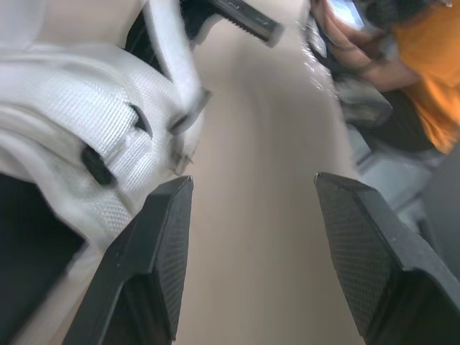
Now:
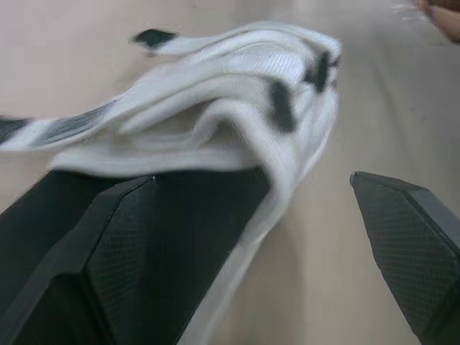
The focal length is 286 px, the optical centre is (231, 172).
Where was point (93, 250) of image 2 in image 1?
on the gripper
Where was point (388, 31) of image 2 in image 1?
[279, 61]
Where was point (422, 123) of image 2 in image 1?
[270, 154]
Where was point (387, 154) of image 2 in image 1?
[231, 177]
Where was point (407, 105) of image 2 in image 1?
[265, 135]
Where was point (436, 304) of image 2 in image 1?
on the gripper
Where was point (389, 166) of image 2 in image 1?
[229, 187]
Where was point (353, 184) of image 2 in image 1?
on the gripper
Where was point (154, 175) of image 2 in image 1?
out of view
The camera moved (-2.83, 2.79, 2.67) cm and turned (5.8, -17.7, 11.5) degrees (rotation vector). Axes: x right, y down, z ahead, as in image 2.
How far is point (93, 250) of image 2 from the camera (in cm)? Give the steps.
Match in image 1: it moves with the camera, so can't triangulate
Estimated depth ≈ 6.0 cm
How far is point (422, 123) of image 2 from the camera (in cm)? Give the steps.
Match in image 1: (270, 154)
Lens distortion: small
With the camera's turn undone = (270, 154) rotated by (-5.8, 17.7, -11.5) degrees = (364, 165)
Disparity in x = 364 − 422 = -58 px
Pixels from centre = 364 − 231 = 133 px
Depth = (focal length × move right − pixels from centre × move ahead) ÷ disparity = (286 × (-2.83) − 133 × 2.67) ÷ (-58) = (-809.38 − 355.11) ÷ (-58) = -1164.49 ÷ (-58) = 20.1 cm
